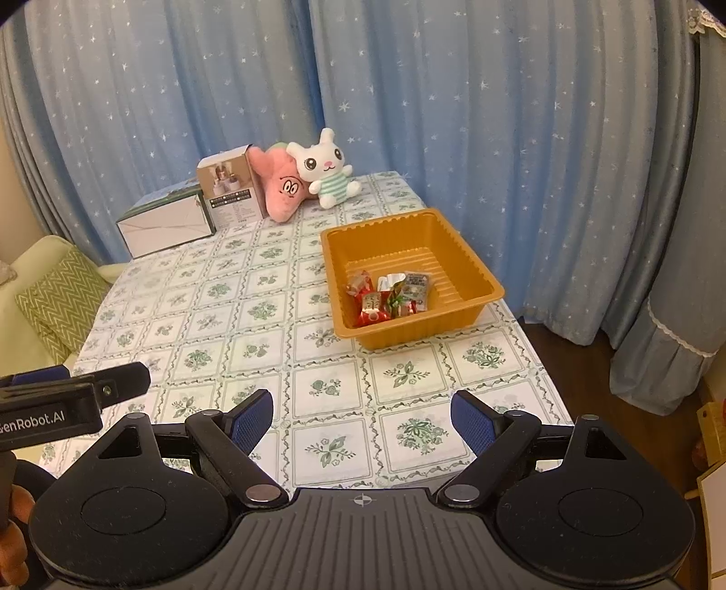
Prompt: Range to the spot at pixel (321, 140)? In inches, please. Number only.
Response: 30

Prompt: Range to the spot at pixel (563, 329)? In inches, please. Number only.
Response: 51

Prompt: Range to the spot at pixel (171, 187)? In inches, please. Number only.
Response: 34

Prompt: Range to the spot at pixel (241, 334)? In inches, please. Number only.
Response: 20

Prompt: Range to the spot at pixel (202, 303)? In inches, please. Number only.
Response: 23

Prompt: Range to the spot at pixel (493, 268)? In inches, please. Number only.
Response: 46

